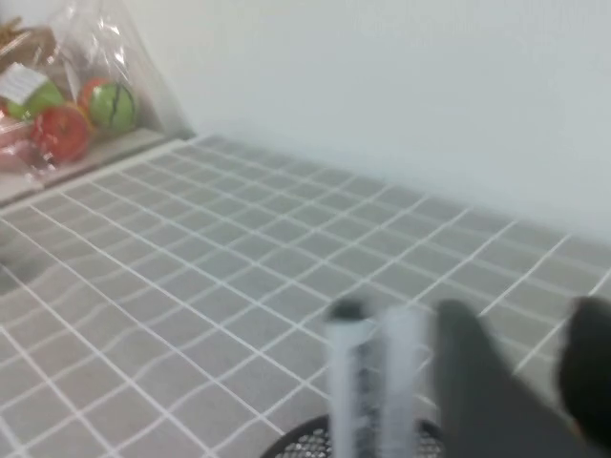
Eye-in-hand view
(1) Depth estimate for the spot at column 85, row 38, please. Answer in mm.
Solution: 1016
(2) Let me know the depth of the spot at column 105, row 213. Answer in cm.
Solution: 78
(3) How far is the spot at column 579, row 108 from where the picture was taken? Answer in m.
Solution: 0.51
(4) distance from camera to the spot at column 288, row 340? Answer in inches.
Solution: 19
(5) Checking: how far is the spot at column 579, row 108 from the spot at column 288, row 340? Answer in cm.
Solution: 32
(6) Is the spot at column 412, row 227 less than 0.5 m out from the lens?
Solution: no
